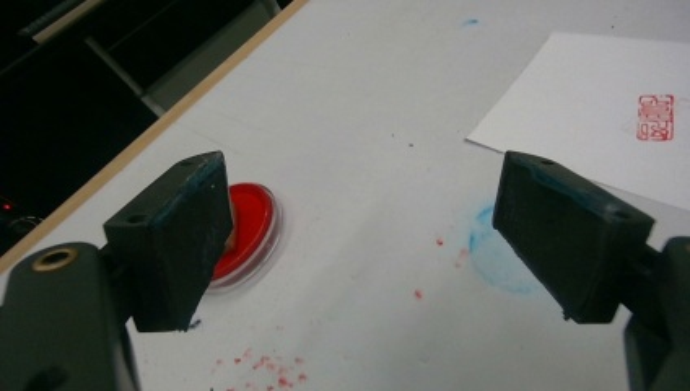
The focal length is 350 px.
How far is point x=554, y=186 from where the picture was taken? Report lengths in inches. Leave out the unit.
3.2
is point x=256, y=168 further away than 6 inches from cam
yes
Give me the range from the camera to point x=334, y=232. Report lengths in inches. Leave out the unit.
8.3
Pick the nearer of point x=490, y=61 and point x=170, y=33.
point x=490, y=61
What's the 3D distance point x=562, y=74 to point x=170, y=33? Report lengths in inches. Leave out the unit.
65.3
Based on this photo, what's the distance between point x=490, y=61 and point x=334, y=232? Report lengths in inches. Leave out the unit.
6.5
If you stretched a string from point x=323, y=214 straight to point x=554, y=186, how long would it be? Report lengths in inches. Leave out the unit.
6.1
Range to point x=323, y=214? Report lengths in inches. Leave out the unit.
8.8
